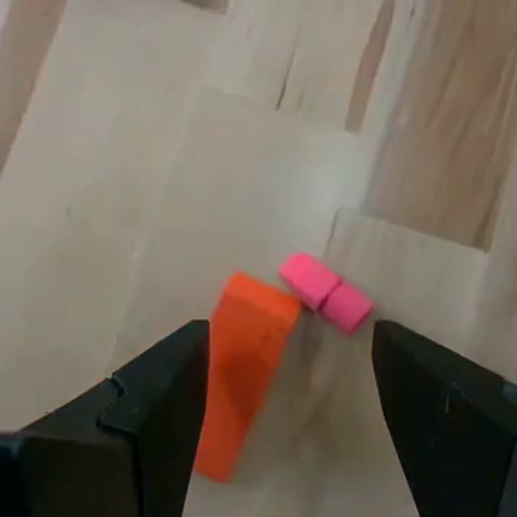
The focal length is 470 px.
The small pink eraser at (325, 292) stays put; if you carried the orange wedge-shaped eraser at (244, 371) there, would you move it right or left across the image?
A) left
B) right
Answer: B)
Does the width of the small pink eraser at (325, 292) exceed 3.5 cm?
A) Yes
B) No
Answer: B)
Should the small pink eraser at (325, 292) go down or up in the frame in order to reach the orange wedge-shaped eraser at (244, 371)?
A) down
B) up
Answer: A)
